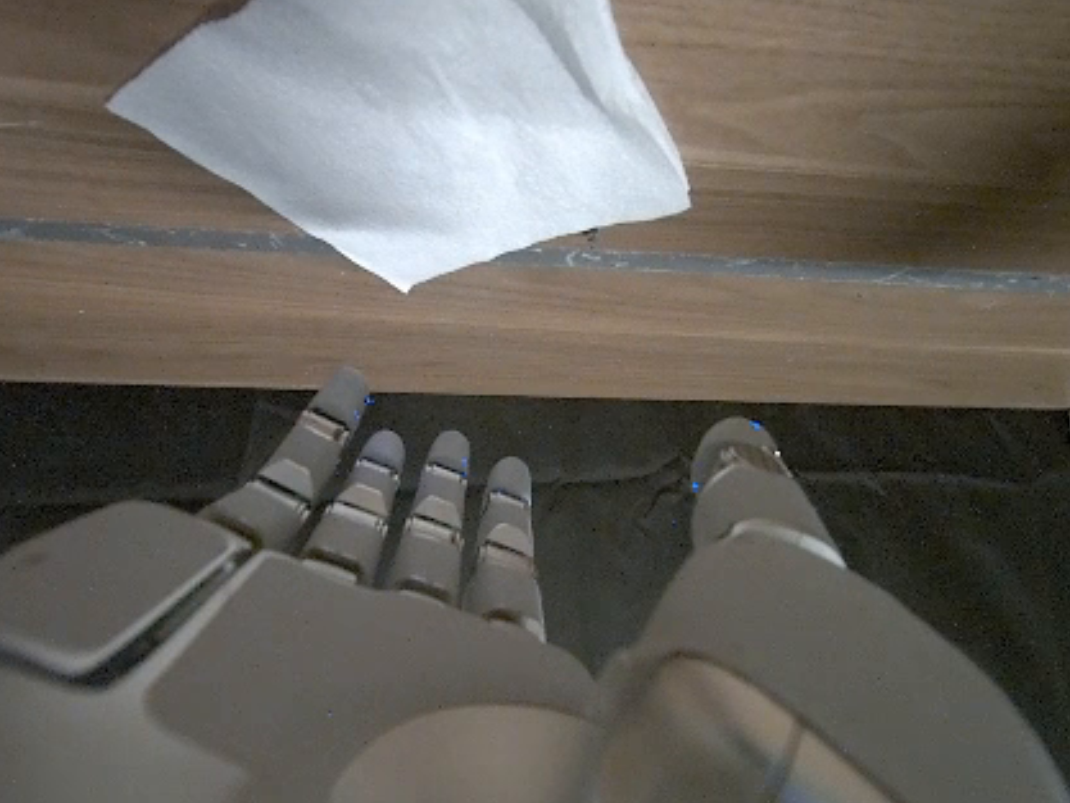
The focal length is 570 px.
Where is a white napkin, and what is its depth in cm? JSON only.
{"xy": [432, 116], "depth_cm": 19.0}
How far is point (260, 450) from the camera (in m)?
0.524
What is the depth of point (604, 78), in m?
0.174
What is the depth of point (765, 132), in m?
0.204
